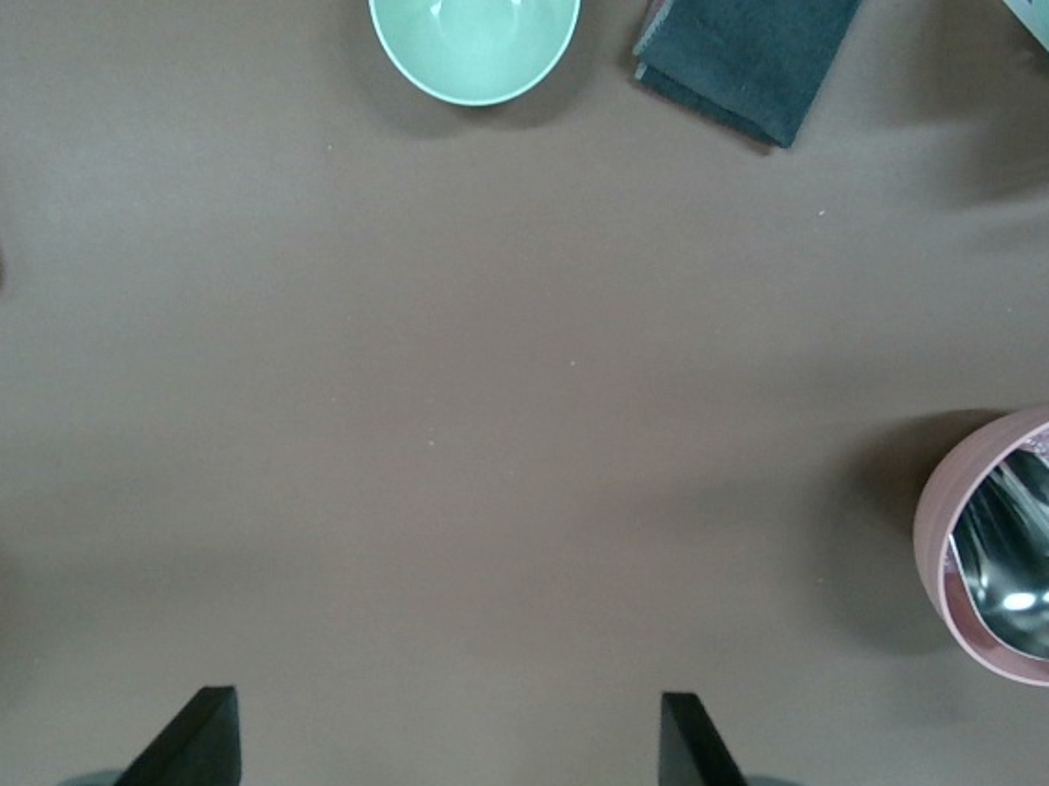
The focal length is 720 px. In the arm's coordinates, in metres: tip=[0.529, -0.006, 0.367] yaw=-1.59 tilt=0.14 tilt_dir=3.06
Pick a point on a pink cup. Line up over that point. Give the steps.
Pink cup: pixel (946, 525)
Where the gripper would land: (487, 402)
Error right in the picture ≈ 0.305 m
Error up in the picture ≈ -0.072 m
Picture right, in the arm's axes = (cos(yaw), sin(yaw)) = (cos(-1.59), sin(-1.59)) = (-0.019, -1.000)
Picture up, in the arm's axes = (-sin(yaw), cos(yaw)) = (1.000, -0.019)
Move = error right × picture right + error up × picture up = 0.305 × (-0.019, -1.000) + (-0.072) × (1.000, -0.019) = (-0.078, -0.304) m
New position = tip + move = (0.529, -0.006) + (-0.078, -0.304) = (0.451, -0.310) m
Distance to move = √((-0.078)² + (-0.304)²) = 0.314 m
Lined up before moving (within 0.02 m)? 0.314 ≥ 0.02, so no
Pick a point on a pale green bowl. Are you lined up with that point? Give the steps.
Pale green bowl: pixel (471, 41)
Where the gripper would land: (487, 402)
Error right in the picture ≈ -0.006 m
Error up in the picture ≈ 0.235 m
Picture right, in the arm's axes = (cos(yaw), sin(yaw)) = (cos(-1.59), sin(-1.59)) = (-0.019, -1.000)
Picture up, in the arm's axes = (-sin(yaw), cos(yaw)) = (1.000, -0.019)
Move = error right × picture right + error up × picture up = -0.006 × (-0.019, -1.000) + 0.235 × (1.000, -0.019) = (0.235, 0.002) m
New position = tip + move = (0.529, -0.006) + (0.235, 0.002) = (0.764, -0.004) m
Distance to move = √(0.235² + 0.002²) = 0.235 m
Lined up (within 0.02 m)? 0.235 ≥ 0.02, so no
